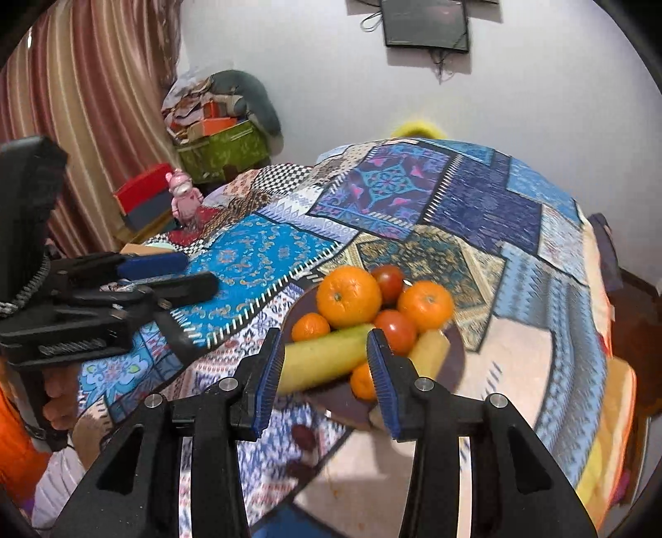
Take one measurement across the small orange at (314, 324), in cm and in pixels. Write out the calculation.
Real size ≈ 3.4 cm
Edge pixels: (292, 330), (327, 321)
Size in pixels = √((327 − 292)² + (330 − 321)²) = 36 px
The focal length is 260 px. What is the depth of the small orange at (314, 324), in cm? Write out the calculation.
Depth = focal length × real size ÷ size in pixels = 260 × 3.4 ÷ 36 = 24.6 cm
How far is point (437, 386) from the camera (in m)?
0.073
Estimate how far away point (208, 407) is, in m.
0.064
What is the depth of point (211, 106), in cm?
113.9
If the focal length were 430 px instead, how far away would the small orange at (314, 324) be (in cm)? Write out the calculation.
Depth = focal length × real size ÷ size in pixels = 430 × 3.4 ÷ 36 = 40.6 cm
